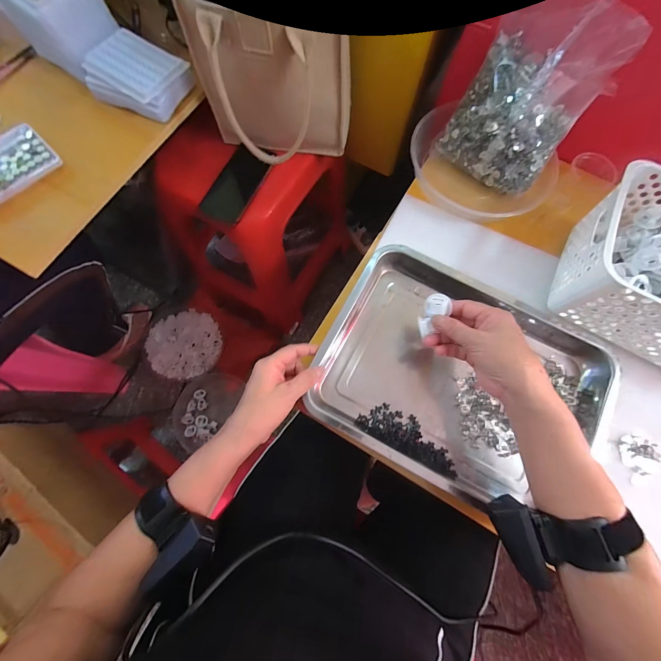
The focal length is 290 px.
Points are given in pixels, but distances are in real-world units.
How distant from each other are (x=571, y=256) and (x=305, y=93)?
0.454 m

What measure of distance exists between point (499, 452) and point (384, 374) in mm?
180

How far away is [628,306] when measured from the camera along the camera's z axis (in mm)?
361

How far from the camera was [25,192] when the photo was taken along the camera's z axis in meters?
0.479

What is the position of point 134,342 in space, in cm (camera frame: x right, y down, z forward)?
(-71.4, 4.3, 107.6)

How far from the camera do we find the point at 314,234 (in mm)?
1113

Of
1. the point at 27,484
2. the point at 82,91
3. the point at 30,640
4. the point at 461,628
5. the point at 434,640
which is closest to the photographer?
the point at 30,640

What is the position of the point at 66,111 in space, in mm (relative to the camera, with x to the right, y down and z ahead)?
(-462, -382, 515)

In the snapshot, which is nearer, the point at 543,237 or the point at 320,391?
the point at 320,391

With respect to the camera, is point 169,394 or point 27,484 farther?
point 169,394

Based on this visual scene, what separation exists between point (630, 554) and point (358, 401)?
0.915 ft

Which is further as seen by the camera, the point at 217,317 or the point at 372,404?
the point at 217,317

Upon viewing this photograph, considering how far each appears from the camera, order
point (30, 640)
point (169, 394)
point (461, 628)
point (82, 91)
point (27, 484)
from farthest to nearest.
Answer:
point (169, 394), point (82, 91), point (27, 484), point (461, 628), point (30, 640)

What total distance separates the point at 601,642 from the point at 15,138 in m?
0.982

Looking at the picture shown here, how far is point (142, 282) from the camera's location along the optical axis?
3.569 feet

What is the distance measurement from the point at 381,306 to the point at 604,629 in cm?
37.6

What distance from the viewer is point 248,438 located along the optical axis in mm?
325

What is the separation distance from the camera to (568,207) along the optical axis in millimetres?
520

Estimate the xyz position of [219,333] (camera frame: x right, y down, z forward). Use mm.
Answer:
(-375, 12, 999)

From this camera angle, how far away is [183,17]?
0.404 meters

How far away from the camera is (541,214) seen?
534 millimetres

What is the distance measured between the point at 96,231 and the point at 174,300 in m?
0.393

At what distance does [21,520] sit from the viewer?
456 mm
